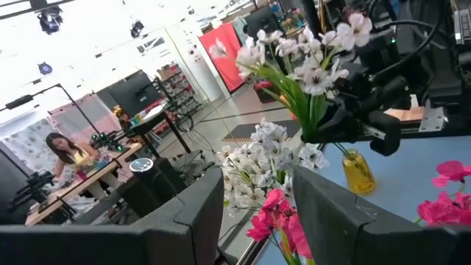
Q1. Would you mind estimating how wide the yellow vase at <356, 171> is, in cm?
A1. Approx. 5.8 centimeters

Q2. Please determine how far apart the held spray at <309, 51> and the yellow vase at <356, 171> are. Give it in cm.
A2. Approx. 39.7 centimeters

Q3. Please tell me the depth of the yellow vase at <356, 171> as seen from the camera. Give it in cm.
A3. Approx. 59.0 centimeters

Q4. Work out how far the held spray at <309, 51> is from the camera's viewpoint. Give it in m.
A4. Approx. 0.313 meters

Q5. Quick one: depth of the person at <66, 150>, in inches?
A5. Approx. 102.4 inches

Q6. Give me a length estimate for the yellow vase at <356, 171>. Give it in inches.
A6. Approx. 4.4 inches

